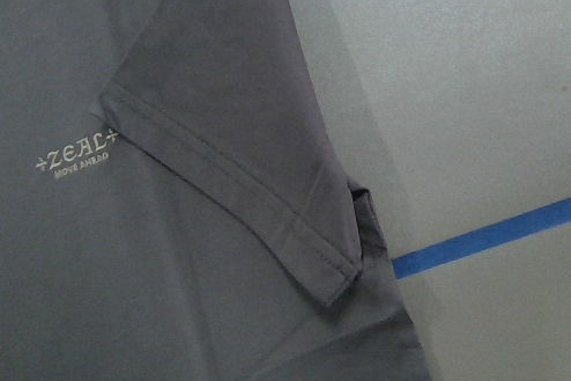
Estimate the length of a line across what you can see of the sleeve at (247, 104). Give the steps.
Physical size ~ 10.6 cm
Edge pixels: (128, 140), (312, 85)
Size in the image = sqrt((312 - 128)**2 + (140 - 85)**2) = 192 px
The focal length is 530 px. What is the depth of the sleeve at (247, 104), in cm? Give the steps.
Depth = focal length * physical size / size in the image = 530 * 10.6 / 192 = 29.3 cm
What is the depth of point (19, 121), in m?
0.311
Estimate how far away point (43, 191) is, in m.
0.301
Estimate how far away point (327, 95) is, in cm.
27.4
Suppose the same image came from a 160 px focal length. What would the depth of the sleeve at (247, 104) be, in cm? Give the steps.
Depth = focal length * physical size / size in the image = 160 * 10.6 / 192 = 8.8 cm
